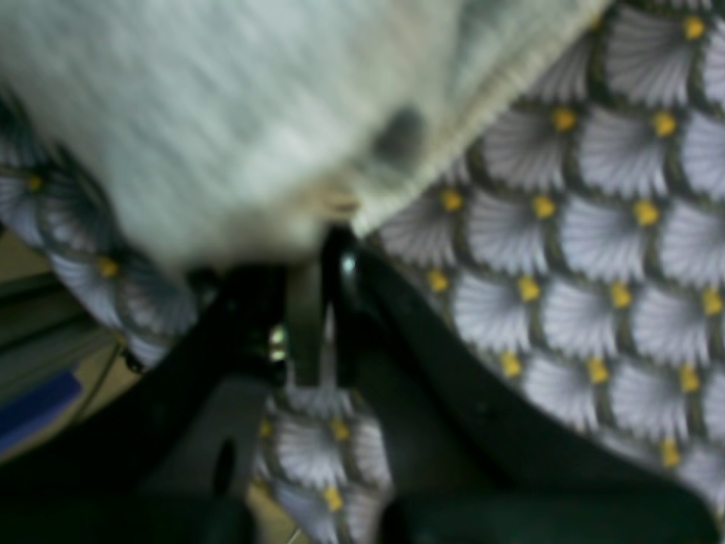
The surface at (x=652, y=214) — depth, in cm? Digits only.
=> 13.1
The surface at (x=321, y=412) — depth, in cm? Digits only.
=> 13.7
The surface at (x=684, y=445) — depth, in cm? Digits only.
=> 14.5
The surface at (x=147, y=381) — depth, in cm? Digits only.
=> 6.1
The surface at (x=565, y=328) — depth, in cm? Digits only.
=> 13.6
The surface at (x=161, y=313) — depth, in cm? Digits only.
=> 12.9
